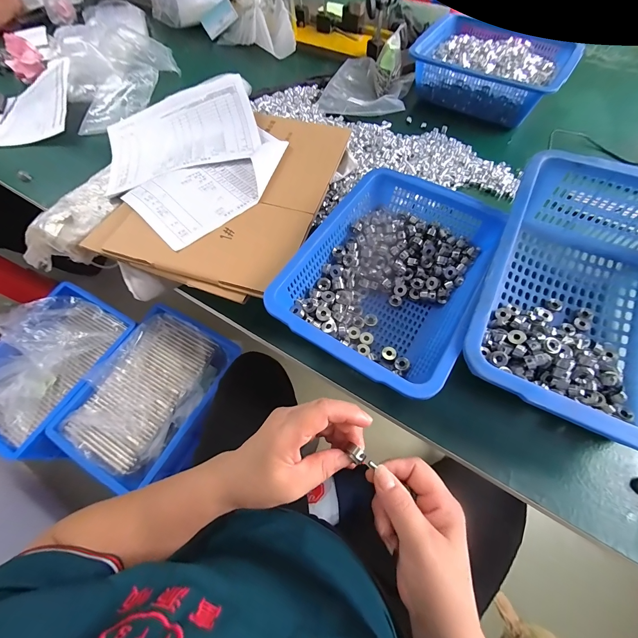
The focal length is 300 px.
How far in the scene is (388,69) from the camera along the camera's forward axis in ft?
2.251

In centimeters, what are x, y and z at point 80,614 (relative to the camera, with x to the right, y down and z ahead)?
(-15.3, 19.0, 19.1)

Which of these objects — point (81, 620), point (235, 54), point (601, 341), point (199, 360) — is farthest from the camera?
point (235, 54)

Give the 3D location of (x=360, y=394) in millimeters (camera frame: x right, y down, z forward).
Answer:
(57, 104, 408)

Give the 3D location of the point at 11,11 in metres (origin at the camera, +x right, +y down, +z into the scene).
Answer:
(-0.871, -0.870, 0.840)

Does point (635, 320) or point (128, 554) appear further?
point (635, 320)

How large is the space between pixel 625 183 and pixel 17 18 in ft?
4.959

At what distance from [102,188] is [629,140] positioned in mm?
1085

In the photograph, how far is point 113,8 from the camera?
0.876 metres

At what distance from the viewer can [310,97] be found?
690 millimetres

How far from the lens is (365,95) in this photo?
716mm

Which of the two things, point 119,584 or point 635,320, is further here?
point 635,320

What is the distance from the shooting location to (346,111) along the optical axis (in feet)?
2.112

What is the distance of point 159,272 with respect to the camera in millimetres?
421

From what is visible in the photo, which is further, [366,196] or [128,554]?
[366,196]

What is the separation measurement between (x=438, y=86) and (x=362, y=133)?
0.212 m

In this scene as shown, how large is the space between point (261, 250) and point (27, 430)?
2.543ft

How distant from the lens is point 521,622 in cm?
82.0

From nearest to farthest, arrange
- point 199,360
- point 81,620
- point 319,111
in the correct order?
point 81,620, point 319,111, point 199,360

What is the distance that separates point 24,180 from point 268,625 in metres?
0.860

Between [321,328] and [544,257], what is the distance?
15.06 inches

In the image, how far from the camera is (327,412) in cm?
24.1

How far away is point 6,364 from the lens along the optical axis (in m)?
0.790
